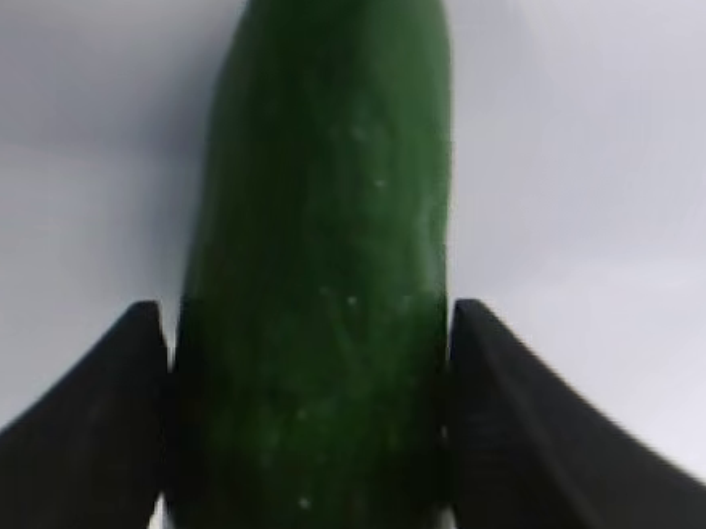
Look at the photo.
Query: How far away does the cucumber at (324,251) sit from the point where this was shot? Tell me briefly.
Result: Estimated at 3.9 inches.
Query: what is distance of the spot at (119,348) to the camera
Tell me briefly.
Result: Around 3.9 inches.
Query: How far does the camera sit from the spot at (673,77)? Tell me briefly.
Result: About 6.0 inches from the camera.
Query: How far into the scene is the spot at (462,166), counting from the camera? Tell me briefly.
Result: It's about 5.9 inches away.
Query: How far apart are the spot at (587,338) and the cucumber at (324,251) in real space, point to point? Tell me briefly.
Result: Best guess: 3.1 inches.
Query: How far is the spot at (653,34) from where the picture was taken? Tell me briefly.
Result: Roughly 6.0 inches from the viewpoint.
